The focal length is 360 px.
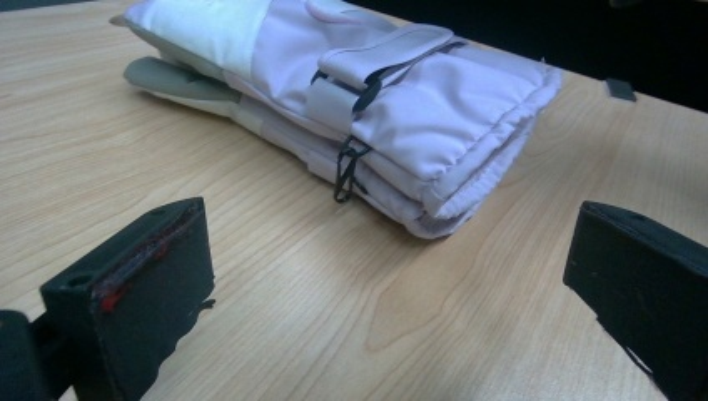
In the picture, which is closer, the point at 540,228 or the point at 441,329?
the point at 441,329

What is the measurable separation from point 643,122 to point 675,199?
108mm

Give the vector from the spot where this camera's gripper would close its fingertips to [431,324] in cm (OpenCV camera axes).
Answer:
(2.1, 4.1, 2.7)

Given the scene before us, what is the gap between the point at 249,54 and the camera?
183mm

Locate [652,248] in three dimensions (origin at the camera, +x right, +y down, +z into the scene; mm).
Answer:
(56, 9, 67)

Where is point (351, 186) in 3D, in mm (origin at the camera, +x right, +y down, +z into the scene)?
(-1, -7, 180)

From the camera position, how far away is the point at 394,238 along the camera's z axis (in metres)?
0.174

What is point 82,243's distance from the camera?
0.153 meters

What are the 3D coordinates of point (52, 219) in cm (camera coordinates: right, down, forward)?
(-13.6, 0.8, 16.2)

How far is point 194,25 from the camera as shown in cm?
19.7

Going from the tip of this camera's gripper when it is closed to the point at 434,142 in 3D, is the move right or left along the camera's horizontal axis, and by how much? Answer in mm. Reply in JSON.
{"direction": "right", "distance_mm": 22}

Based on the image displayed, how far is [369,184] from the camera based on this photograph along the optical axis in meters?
0.170

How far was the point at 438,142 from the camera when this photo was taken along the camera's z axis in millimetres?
143

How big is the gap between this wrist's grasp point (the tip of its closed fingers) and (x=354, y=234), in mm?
61

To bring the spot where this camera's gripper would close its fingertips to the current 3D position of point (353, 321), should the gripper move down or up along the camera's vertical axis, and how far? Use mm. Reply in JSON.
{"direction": "down", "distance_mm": 39}

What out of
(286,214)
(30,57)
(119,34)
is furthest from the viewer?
(119,34)

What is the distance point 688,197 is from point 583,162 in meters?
0.061

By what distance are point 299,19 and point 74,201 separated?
0.460 ft

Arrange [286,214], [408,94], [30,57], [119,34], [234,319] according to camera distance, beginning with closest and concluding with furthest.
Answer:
[234,319] → [408,94] → [286,214] → [30,57] → [119,34]

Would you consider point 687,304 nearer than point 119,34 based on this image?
Yes

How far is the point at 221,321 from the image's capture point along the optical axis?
0.436 ft

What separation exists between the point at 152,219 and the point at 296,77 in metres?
0.123

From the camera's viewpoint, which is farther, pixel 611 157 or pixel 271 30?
pixel 611 157

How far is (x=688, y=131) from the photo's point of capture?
0.950 ft

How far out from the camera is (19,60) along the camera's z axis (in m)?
0.276

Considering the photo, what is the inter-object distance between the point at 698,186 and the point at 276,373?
0.920 ft

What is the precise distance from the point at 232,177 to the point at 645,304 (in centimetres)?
17.9
